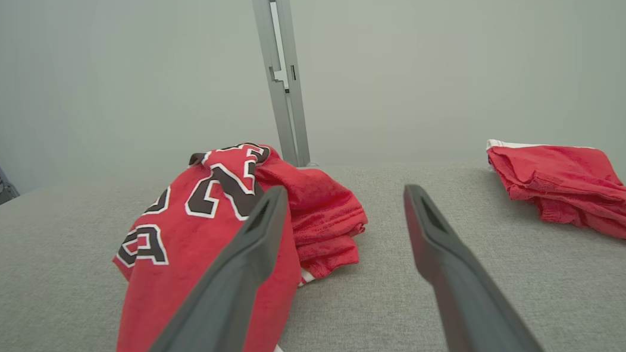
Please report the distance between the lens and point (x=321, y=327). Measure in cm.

I'd say 22.9cm.

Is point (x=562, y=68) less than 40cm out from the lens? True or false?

false

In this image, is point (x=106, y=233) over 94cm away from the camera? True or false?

false

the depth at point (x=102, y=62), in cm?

Point (x=102, y=62) sits about 76.9cm away.

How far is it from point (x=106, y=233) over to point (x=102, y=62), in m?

I get 0.603m.

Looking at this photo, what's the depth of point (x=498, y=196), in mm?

Roughly 352mm from the viewpoint.

